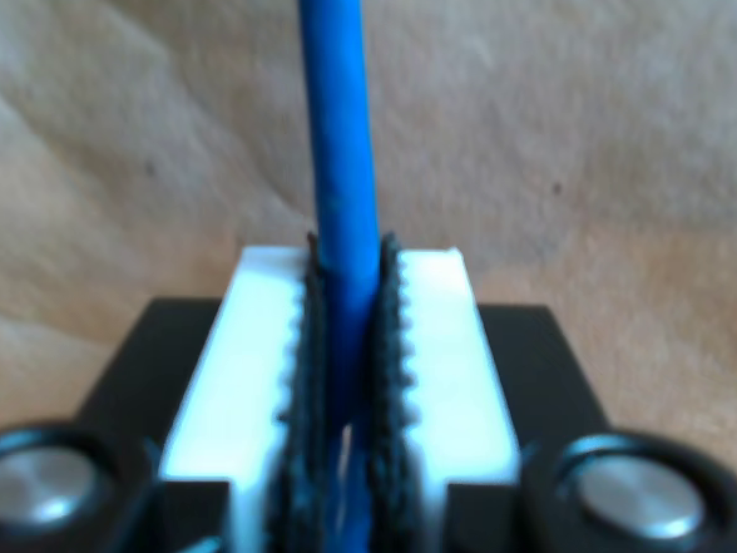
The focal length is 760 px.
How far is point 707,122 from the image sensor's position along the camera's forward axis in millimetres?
105

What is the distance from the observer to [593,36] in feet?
0.328

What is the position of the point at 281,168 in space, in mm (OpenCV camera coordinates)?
(-12, -15, 107)

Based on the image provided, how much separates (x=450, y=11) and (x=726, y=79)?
38 millimetres

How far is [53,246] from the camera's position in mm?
112

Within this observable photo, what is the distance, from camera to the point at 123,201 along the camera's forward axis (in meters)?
0.109

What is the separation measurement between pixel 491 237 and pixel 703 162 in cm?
3.1

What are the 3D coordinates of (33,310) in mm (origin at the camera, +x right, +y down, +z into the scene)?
(-51, 5, 118)

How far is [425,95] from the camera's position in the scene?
103mm

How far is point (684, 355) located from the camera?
124mm

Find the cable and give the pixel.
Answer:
(344, 187)

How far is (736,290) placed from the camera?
0.387 ft

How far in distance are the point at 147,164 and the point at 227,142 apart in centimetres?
1.2

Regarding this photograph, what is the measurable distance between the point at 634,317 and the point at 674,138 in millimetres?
30

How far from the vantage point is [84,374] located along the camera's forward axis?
124 millimetres
